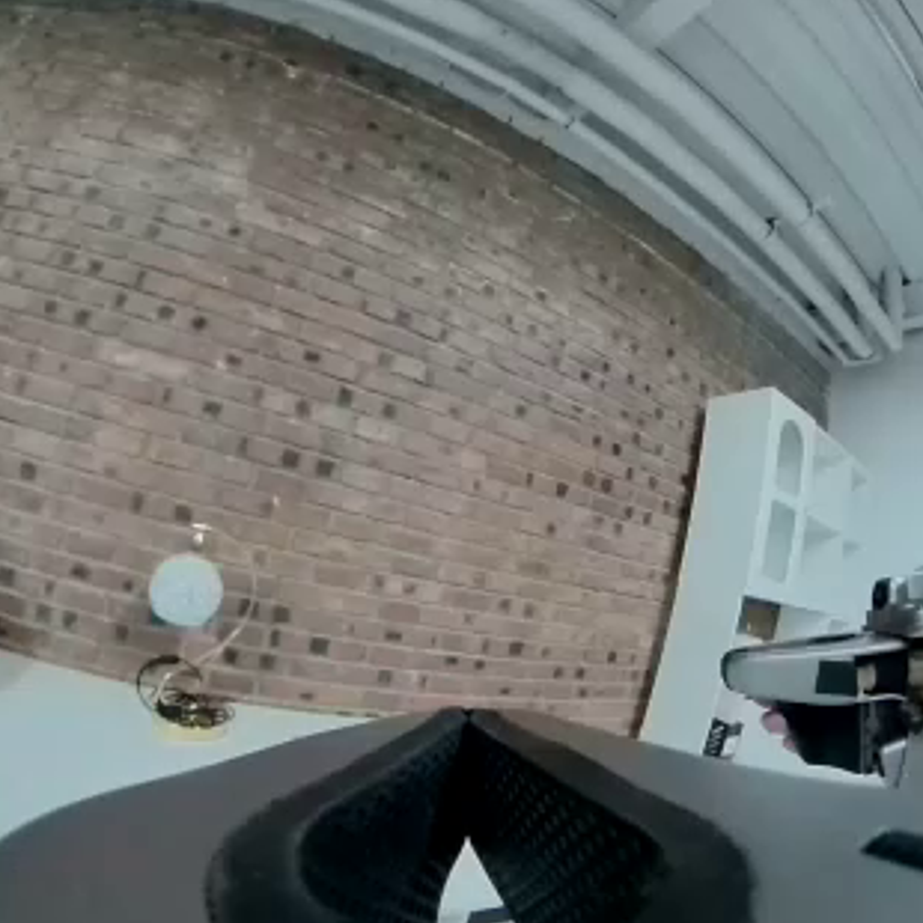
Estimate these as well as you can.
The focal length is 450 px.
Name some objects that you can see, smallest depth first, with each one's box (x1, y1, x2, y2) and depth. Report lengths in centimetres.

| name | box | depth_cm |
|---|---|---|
| white shelf | [756, 503, 798, 587] | 132.0 |
| white metal rack | [640, 390, 869, 750] | 132.7 |
| white shelf | [774, 420, 807, 506] | 135.8 |
| white shelf | [813, 441, 852, 500] | 154.2 |

